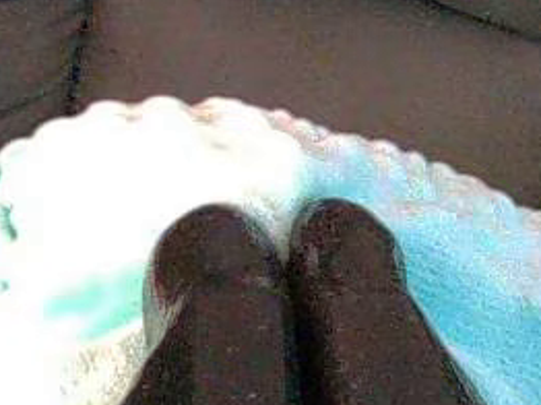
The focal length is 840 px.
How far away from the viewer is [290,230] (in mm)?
103

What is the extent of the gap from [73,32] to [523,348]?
753 millimetres

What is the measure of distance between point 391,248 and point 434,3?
2.668ft

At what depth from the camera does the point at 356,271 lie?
3.32 inches

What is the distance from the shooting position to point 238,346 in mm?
69

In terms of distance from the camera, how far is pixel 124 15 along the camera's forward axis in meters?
0.810

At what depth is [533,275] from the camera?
0.405 ft

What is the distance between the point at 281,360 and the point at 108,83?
770 mm

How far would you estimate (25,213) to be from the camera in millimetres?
146

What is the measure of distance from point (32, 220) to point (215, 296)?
7.5cm

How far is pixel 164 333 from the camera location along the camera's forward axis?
0.245 ft

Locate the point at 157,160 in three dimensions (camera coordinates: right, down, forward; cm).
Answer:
(-1.7, -0.6, 12.7)

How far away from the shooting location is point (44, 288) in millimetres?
124

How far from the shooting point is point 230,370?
0.218 feet

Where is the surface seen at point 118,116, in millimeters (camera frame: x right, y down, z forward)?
(-27, -15, 150)

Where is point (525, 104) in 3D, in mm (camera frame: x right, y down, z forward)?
(264, -101, 890)

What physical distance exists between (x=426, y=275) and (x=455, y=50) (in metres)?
0.790
